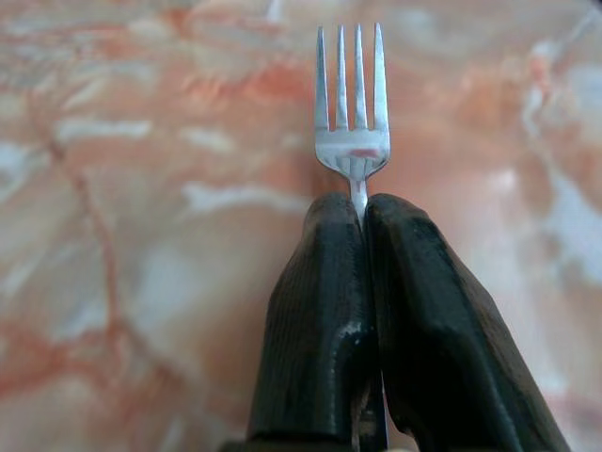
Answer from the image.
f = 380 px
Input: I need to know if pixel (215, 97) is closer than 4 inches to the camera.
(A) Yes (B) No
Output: B
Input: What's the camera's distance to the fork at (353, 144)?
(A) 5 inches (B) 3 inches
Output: A
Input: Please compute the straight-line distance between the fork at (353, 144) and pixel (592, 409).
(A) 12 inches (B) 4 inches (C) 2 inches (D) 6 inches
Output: B
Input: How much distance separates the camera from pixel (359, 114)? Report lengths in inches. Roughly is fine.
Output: 5 inches
